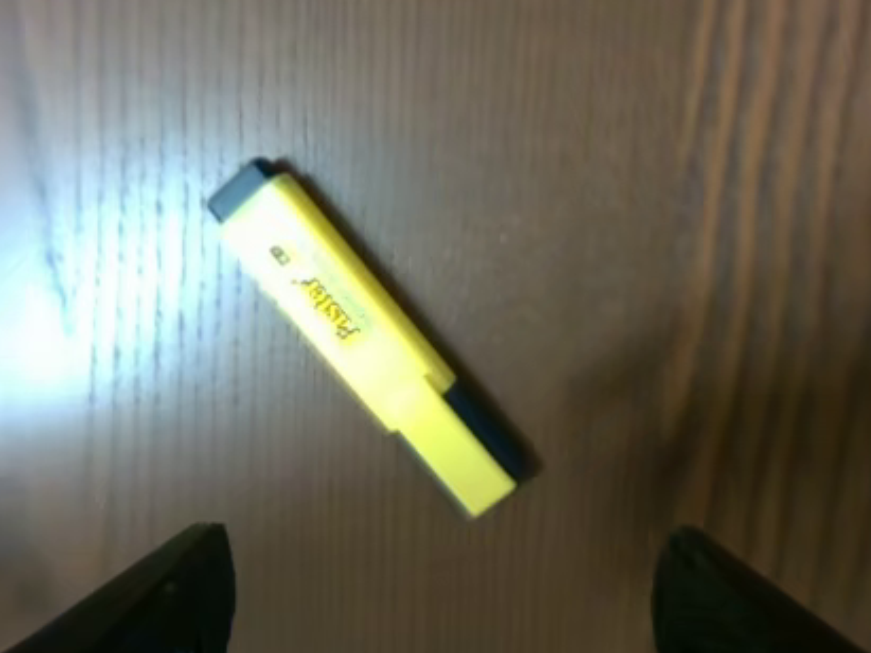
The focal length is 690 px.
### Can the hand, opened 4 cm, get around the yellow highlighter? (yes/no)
Yes

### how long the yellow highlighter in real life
Probably 11.5 cm.

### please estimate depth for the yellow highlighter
Estimated at 18.8 cm.

